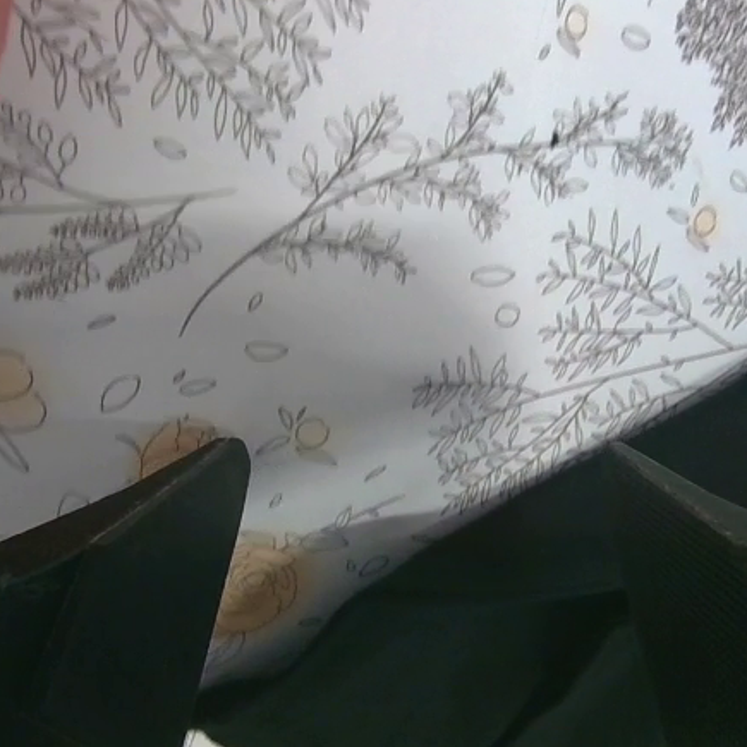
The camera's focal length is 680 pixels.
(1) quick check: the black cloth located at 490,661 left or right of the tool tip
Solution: right
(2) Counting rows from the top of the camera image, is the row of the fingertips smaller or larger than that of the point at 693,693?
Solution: smaller
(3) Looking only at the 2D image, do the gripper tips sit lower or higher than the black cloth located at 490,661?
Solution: higher
